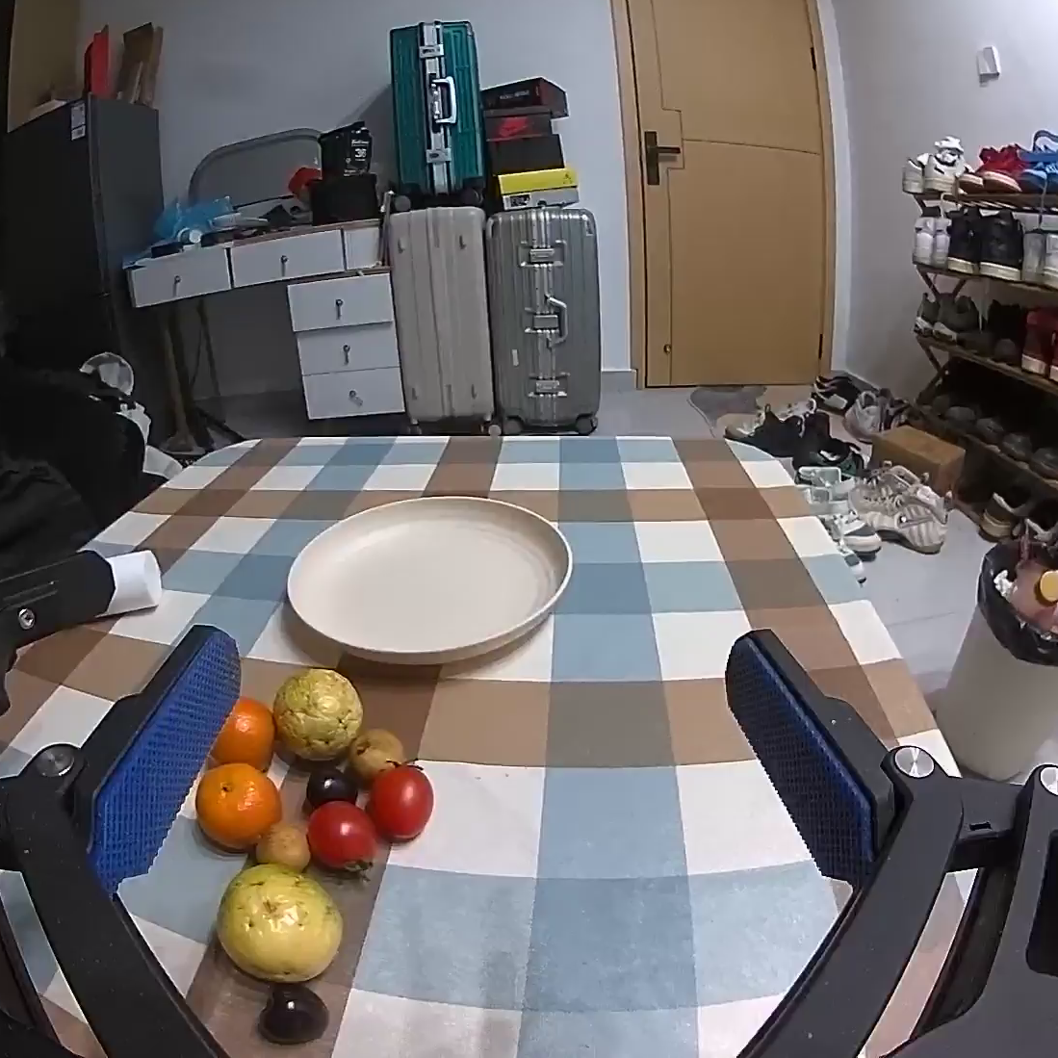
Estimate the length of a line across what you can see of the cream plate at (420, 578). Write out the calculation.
True size ≈ 20.4 cm
Opposite edges: (288, 580), (568, 580)
Size in pixels = 568 - 288 = 280 px
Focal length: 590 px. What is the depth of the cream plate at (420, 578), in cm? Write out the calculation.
Depth = focal length × true size / size in pixels = 590 × 20.4 / 280 = 43.0 cm
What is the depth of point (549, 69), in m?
2.203
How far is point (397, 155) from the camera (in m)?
1.906
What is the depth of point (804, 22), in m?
1.999
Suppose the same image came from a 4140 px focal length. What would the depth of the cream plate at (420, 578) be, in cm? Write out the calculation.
Depth = focal length × true size / size in pixels = 4140 × 20.4 / 280 = 301.6 cm
